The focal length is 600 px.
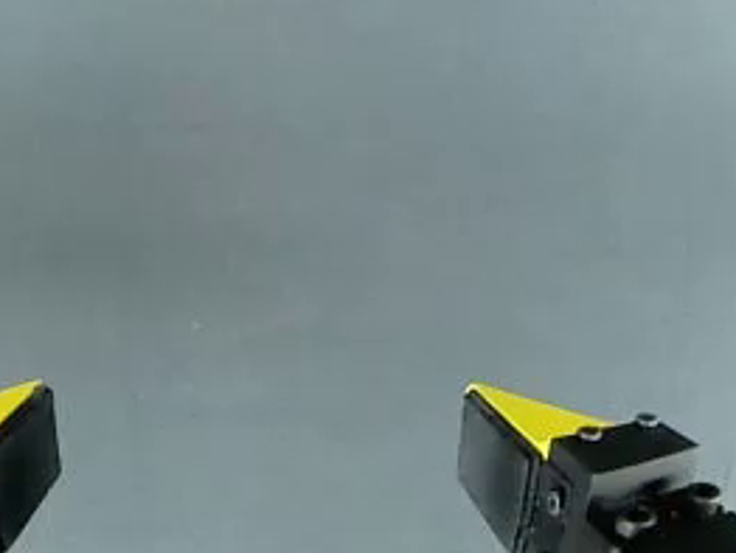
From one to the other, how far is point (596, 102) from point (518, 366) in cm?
16.2

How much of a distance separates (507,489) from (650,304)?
1.004 feet

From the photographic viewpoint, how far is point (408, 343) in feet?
1.09

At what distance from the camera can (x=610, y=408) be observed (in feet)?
1.20

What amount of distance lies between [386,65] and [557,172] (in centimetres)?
11.7

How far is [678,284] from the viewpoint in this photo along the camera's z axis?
36.2 cm

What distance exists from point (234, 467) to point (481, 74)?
0.861ft

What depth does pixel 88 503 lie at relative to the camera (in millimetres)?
317

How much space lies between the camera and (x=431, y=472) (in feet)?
1.15

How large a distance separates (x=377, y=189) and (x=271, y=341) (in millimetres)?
99

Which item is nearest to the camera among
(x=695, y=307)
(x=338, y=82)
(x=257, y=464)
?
(x=338, y=82)

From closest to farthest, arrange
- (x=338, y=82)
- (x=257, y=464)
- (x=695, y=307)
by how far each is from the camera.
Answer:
(x=338, y=82)
(x=257, y=464)
(x=695, y=307)

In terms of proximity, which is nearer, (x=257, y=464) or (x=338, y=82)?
(x=338, y=82)

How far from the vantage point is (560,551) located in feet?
0.26

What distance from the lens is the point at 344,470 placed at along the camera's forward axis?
340mm

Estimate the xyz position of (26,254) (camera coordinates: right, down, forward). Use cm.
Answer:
(-18.4, -0.8, 28.6)

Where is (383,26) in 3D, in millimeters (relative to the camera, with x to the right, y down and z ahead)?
(12, -133, 300)

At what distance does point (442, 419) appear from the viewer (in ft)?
1.13

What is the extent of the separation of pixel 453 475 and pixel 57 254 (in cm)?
26.6

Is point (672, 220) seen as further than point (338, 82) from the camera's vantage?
Yes

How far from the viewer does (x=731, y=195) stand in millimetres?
362

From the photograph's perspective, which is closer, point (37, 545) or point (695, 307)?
point (37, 545)

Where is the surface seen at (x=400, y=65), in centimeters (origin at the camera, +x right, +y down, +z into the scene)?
(2.0, -11.2, 30.6)
